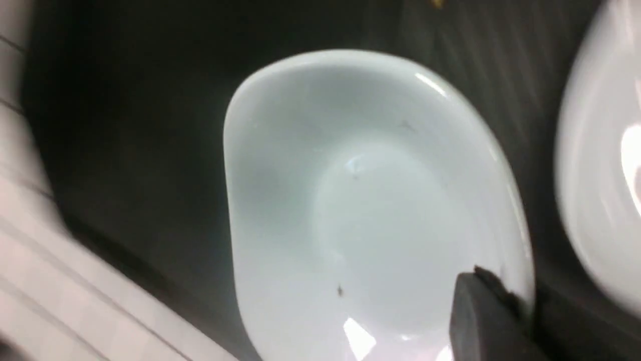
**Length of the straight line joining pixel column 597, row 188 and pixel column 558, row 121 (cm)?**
Around 4.0 cm.

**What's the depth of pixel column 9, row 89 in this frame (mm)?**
Maybe 314 mm.

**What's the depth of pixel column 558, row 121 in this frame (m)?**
About 0.231 m from the camera.

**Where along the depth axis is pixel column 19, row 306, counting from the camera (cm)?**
33.5 cm from the camera.

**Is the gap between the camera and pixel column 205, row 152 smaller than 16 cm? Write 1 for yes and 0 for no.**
0

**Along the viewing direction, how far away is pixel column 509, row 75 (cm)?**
23.4 cm, roughly.

